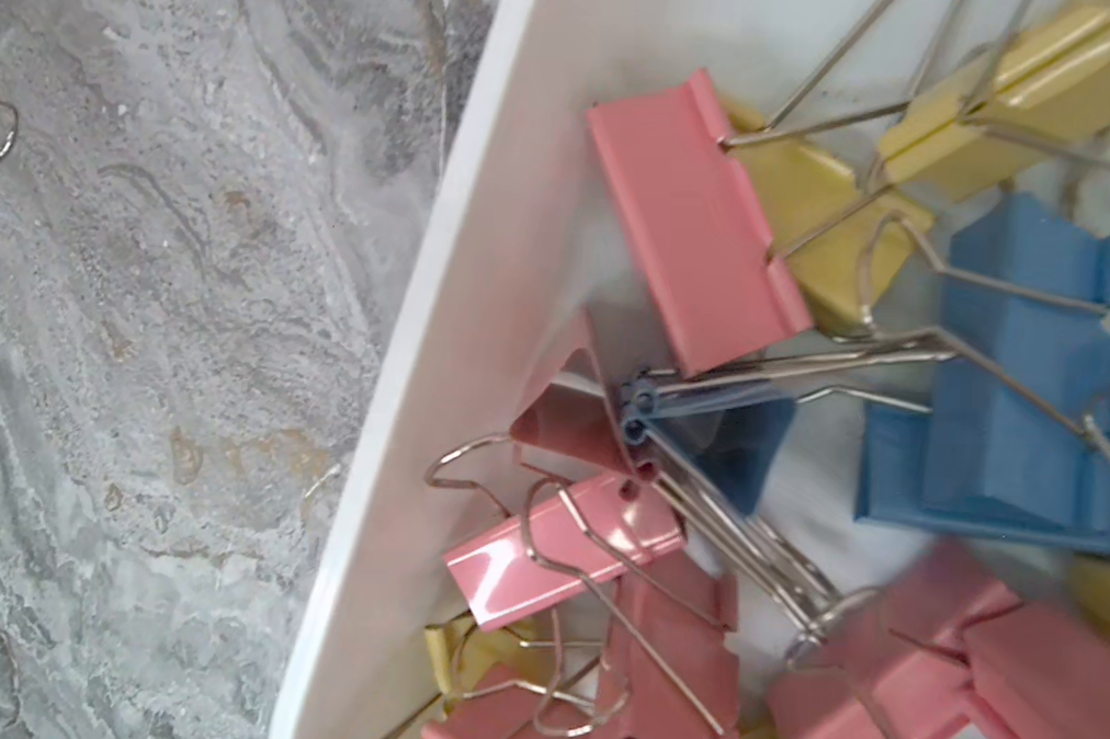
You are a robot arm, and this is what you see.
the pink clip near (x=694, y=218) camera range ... 0.14 m.
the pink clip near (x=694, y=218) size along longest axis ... 0.05 m.
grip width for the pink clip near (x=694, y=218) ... 0.03 m.
